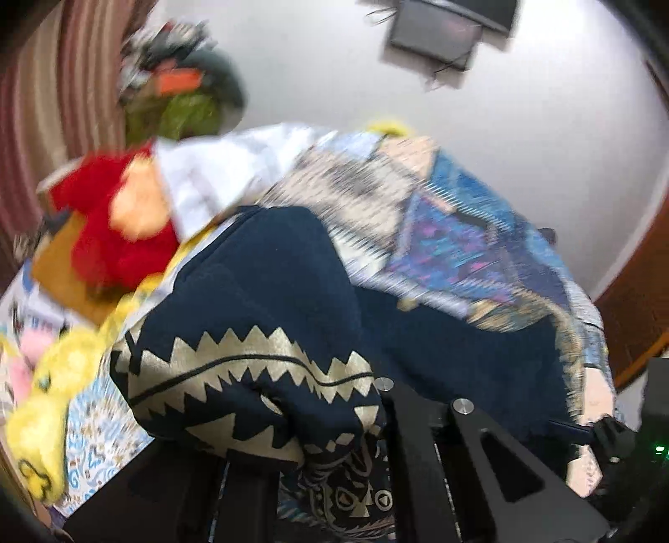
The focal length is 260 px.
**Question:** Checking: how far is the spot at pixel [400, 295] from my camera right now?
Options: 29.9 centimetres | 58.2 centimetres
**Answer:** 29.9 centimetres

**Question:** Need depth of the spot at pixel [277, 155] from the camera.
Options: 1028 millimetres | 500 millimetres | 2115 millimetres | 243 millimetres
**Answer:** 500 millimetres

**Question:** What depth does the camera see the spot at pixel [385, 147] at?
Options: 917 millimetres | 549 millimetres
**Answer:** 549 millimetres

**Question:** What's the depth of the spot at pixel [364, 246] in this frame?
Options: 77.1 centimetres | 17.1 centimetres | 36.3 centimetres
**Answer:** 36.3 centimetres

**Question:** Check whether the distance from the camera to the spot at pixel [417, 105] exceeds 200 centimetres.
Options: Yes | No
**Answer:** No

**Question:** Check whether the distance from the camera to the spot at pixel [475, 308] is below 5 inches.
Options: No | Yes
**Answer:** No

